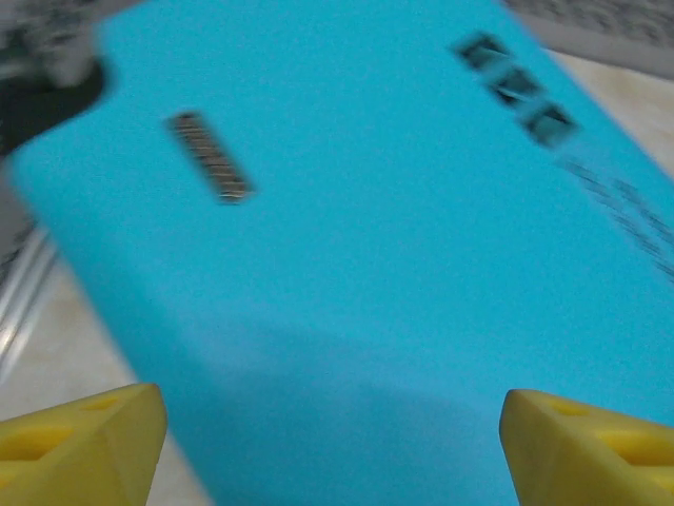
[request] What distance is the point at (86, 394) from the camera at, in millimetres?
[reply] The point at (86, 394) sits about 361 mm away.
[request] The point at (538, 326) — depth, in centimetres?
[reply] 18.9 cm, roughly.
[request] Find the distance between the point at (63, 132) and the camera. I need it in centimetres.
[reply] 19.9 cm from the camera.
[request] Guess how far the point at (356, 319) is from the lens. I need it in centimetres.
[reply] About 18.4 cm.
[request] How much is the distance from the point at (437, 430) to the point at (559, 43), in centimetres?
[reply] About 56.2 cm.
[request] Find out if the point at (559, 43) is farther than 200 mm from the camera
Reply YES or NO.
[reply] YES.
